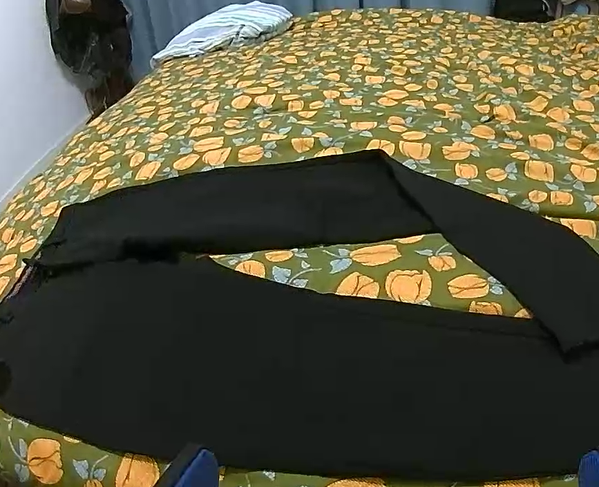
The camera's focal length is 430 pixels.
The camera is separated from the black pants @ (362, 376) by 339 mm.
Looking through the camera, the bed @ (459, 79) is about 914 mm away.
The real-world distance between pixel (61, 380) and pixel (487, 226) is approximately 507 mm.
Pixel (487, 226) has a depth from the camera of 466 mm.
Of pixel (559, 407) and pixel (61, 380), the more distant from the viewpoint is pixel (61, 380).
From where the picture was taken, pixel (258, 354) is about 371 mm away.
Relative to the camera, pixel (485, 232) sits at a depth of 460 mm.
